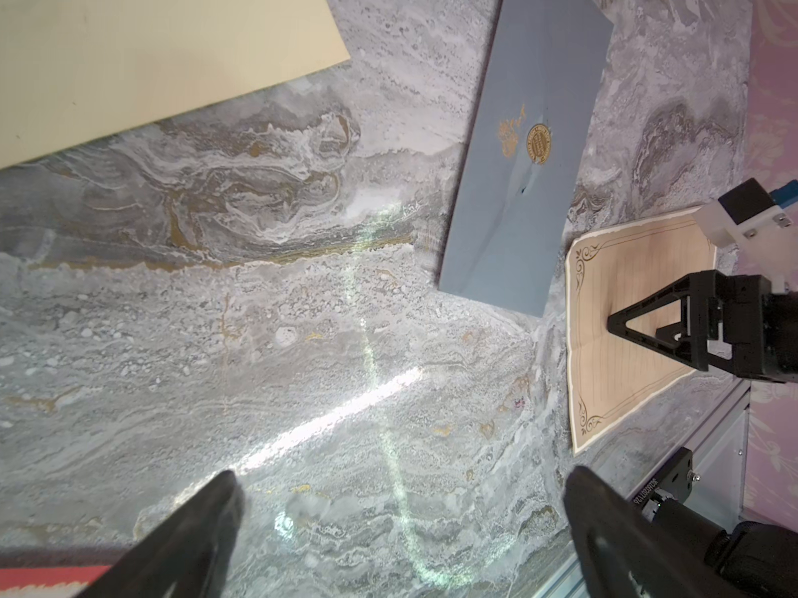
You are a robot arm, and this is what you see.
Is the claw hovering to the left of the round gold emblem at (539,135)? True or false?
true
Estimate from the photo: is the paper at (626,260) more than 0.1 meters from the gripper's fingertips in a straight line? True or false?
true
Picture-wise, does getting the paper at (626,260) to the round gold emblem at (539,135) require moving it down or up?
up
